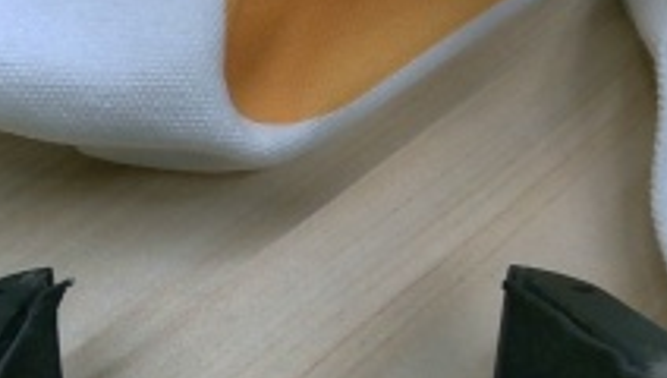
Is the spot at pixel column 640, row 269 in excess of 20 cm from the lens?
No.
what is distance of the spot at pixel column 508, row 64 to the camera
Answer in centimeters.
14.9 cm.
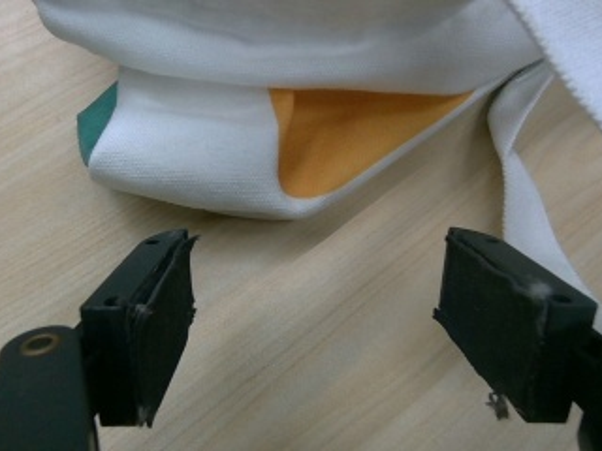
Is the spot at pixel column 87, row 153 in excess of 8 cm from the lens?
Yes.
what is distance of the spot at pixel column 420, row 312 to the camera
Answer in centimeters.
13.5 cm.
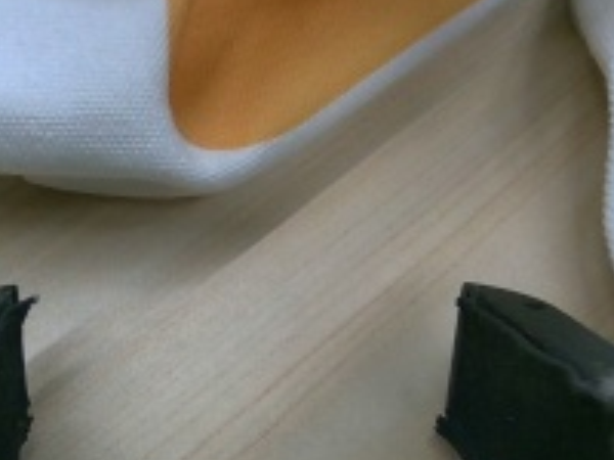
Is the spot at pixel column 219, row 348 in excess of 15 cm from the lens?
No.
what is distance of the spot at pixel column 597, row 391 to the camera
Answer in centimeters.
6.8 cm.
